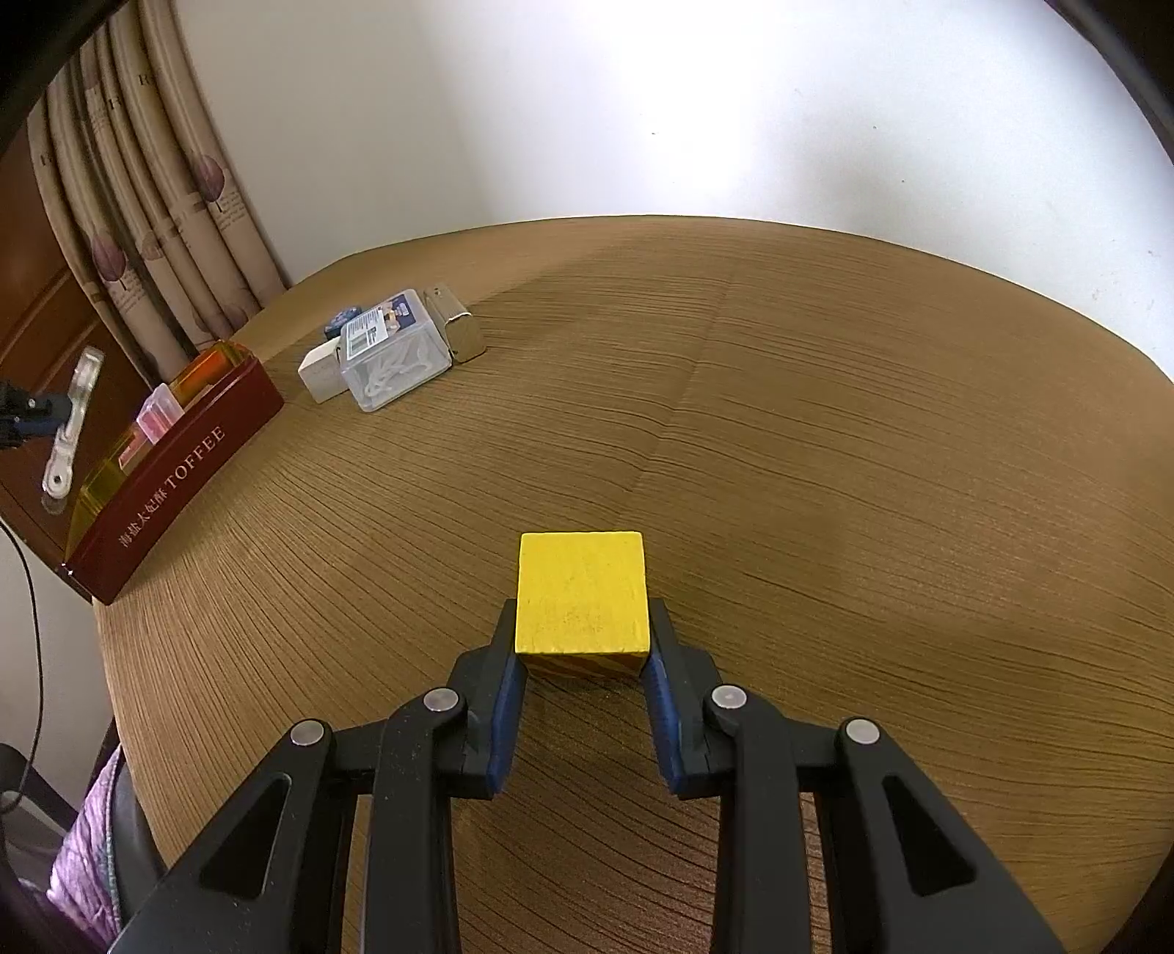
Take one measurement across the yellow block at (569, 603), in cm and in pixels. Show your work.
Actual size: about 2.9 cm
Edge pixels: (517, 603), (646, 603)
Size in the image = 646 - 517 = 129 px
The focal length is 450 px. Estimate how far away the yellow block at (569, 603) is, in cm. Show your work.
Distance = focal length * actual size / size in the image = 450 * 2.9 / 129 = 10.1 cm
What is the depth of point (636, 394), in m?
0.190
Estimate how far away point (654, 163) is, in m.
0.357
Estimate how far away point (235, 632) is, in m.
0.150
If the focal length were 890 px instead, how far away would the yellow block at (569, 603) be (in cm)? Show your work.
Distance = focal length * actual size / size in the image = 890 * 2.9 / 129 = 20.0 cm
